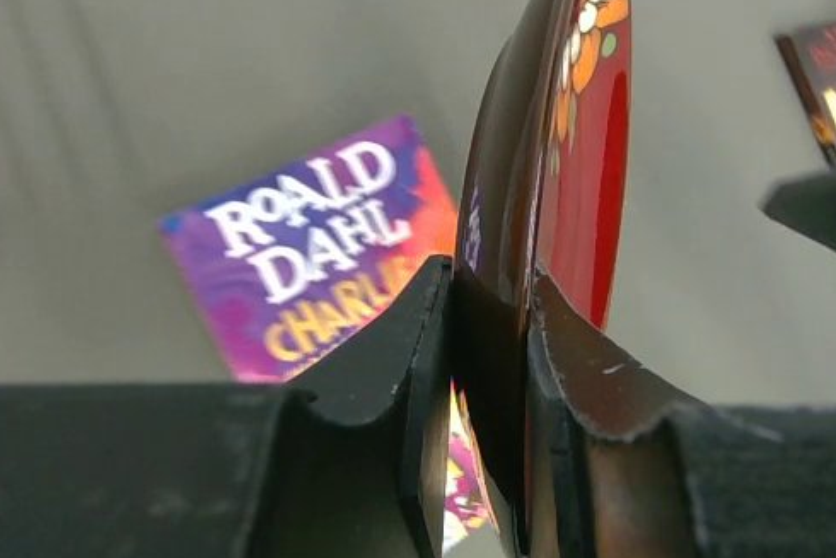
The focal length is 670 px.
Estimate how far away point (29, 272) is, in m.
0.27
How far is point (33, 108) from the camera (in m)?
0.29
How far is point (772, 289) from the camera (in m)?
0.47
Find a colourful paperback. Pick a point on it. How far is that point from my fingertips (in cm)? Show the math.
Where the fingertips would meet: at (483, 271), depth ≈ 14.9 cm
Colourful paperback: at (290, 260), depth ≈ 30.8 cm
Ahead = object depth − fingertip depth = 30.8 − 14.9 = 15.9 cm
Right of the fingertips ≈ -8.8 cm
Down from the fingertips ≈ 1.5 cm
Distance = √(ahead² + right² + down²) = √(15.9² + (-8.8)² + 1.5²) = 18.2 cm
